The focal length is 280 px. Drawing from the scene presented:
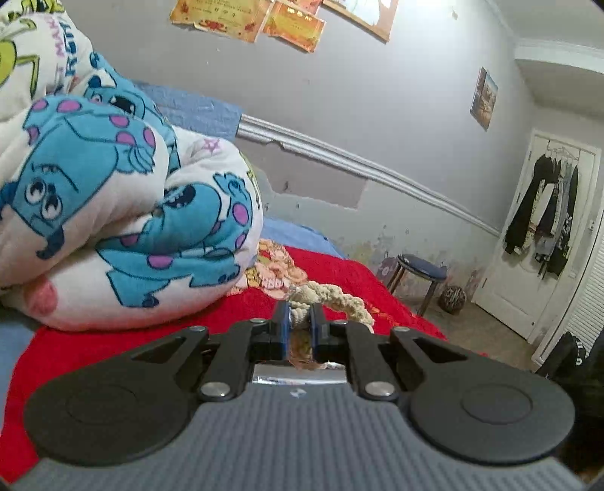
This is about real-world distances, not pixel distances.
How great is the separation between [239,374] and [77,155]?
1.098 ft

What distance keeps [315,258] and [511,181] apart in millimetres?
2544

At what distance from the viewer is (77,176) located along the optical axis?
24.7 cm

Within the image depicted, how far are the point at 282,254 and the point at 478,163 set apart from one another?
1893mm

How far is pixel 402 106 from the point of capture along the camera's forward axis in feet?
4.412

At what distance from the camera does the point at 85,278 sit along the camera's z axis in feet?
0.924

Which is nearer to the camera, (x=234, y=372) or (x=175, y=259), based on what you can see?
(x=234, y=372)

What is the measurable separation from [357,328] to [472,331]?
2.439 metres

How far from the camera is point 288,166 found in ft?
4.032

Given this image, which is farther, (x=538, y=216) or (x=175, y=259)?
(x=538, y=216)

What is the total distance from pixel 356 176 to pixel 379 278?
71.7 centimetres

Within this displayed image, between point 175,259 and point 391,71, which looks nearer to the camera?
point 175,259

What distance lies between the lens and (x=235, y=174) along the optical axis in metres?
0.462

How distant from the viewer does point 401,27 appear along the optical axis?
1137mm

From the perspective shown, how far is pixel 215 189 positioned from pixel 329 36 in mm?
1098

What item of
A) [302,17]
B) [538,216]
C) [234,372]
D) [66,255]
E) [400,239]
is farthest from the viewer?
[538,216]

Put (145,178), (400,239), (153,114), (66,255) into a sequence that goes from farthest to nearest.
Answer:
1. (400,239)
2. (153,114)
3. (145,178)
4. (66,255)

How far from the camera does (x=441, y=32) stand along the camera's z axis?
48.36 inches

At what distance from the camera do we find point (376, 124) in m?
1.325

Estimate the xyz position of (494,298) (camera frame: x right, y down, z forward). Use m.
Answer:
(2.081, 0.616, 2.415)

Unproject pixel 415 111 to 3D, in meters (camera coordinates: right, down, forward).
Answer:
(0.666, -0.734, 1.393)

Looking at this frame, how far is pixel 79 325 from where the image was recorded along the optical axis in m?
0.269

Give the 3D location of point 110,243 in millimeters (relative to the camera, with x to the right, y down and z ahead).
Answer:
(-263, 4, 330)
